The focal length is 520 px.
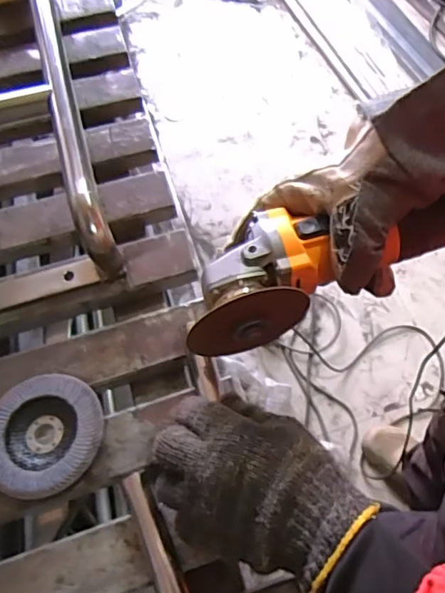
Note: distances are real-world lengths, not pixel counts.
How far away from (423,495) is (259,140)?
1.046 m

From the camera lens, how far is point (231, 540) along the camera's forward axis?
345mm

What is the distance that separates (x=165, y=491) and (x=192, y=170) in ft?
4.046

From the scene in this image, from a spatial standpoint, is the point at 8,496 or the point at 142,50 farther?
the point at 142,50

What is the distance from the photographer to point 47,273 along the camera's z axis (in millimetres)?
486

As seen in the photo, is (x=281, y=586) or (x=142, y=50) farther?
(x=142, y=50)

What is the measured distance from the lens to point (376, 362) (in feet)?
4.170

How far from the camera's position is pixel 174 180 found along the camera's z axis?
1.479 m

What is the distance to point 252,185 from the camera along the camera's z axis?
4.828 ft

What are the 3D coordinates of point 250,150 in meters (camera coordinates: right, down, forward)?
(0.087, -0.447, 1.527)

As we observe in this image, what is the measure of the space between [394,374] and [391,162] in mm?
996

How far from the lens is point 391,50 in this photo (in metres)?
1.644

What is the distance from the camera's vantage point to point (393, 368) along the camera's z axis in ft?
4.153

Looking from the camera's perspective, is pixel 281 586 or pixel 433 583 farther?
pixel 281 586

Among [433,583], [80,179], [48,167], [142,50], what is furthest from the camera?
[142,50]

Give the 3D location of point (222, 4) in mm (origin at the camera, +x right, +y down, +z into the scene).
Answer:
(-1, -1045, 1760)

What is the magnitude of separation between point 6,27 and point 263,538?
618mm

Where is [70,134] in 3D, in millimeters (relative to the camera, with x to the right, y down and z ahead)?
(-130, -142, 450)

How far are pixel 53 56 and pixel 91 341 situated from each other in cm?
26.7

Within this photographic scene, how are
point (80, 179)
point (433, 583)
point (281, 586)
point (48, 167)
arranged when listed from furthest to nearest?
point (48, 167)
point (80, 179)
point (281, 586)
point (433, 583)

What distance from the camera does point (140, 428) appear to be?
43.1cm

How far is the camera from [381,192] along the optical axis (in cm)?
36.3

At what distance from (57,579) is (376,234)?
33.5 cm
